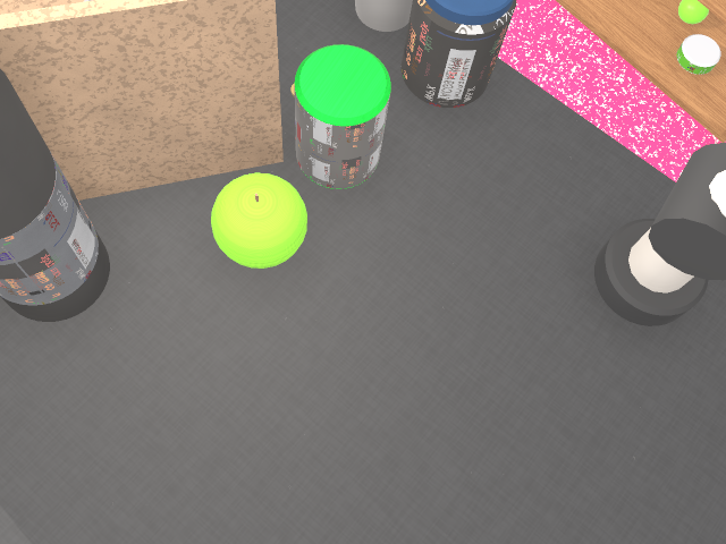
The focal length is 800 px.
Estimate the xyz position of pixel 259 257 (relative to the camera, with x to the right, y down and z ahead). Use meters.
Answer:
(-0.080, -0.011, 0.622)

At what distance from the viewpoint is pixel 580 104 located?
5.598 feet

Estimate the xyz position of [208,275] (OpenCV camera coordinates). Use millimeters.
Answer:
(-128, 3, 662)

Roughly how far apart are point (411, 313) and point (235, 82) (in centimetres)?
23.1

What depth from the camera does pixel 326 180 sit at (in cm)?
68.4

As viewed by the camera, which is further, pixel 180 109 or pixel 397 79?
pixel 397 79

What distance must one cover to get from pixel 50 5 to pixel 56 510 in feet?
1.504

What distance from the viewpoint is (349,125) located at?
60.2 cm

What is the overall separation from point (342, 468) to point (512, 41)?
136.3cm

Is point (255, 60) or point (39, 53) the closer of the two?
point (39, 53)

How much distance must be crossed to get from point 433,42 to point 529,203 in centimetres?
16.3

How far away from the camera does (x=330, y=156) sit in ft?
2.118

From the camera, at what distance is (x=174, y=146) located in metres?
0.641

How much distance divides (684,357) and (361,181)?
30.8 centimetres

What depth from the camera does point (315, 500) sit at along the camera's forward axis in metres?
0.601

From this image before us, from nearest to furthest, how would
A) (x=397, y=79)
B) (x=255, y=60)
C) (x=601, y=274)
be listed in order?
1. (x=255, y=60)
2. (x=601, y=274)
3. (x=397, y=79)

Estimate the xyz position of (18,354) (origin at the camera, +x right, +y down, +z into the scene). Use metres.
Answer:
(-0.269, 0.064, 0.628)

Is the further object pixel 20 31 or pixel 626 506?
pixel 626 506

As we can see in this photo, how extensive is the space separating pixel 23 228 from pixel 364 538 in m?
0.323

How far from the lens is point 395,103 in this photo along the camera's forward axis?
2.418 feet

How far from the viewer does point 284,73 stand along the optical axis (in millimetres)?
741

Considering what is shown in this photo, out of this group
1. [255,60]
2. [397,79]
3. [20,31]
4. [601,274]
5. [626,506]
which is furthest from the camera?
[397,79]

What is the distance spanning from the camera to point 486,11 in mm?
621
